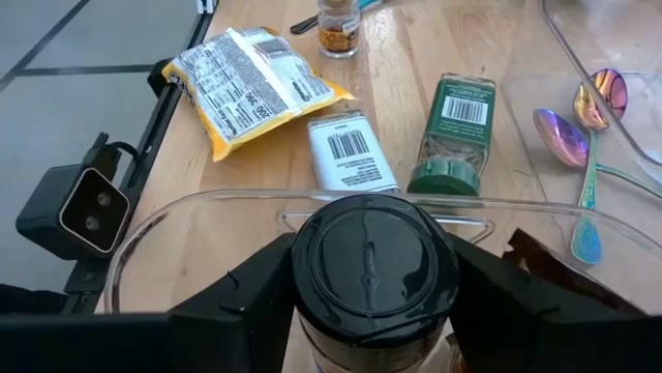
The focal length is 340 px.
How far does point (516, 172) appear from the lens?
24.7cm

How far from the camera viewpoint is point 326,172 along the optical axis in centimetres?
20.2

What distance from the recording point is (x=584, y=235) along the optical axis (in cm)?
21.2

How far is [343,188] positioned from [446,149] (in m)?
0.071

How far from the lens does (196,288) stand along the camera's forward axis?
0.664 ft

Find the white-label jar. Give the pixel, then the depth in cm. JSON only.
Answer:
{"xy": [350, 152], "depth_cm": 20.9}

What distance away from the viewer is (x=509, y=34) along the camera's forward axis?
1.171ft

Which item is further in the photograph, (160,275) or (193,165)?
(193,165)

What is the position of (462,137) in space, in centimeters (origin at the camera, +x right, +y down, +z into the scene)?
(8.3, -3.3, 21.3)

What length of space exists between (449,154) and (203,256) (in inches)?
6.66

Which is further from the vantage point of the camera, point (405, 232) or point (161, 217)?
point (161, 217)

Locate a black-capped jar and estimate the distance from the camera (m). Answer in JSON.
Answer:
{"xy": [369, 271], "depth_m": 0.084}

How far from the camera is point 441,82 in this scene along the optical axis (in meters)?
0.249

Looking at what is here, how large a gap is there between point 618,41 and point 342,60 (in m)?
0.283

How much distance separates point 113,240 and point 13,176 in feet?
5.264

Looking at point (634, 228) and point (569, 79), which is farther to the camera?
point (569, 79)

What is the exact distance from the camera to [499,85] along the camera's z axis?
30.8 cm

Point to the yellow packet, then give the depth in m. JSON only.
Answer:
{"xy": [248, 85], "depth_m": 0.264}

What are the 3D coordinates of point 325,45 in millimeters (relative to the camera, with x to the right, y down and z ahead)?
(-7, -146, 340)

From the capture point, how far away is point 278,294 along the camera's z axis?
0.077 meters
